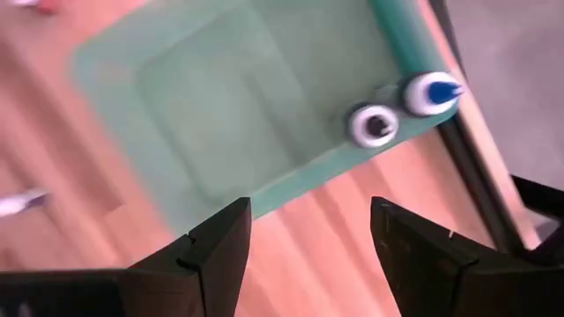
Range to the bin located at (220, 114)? 28.7 cm
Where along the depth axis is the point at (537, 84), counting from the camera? 104.0 cm
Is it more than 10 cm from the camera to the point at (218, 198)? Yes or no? Yes
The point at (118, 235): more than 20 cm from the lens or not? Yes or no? Yes
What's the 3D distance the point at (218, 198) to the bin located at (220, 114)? 8.8 cm
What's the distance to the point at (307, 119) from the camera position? 28.6 cm
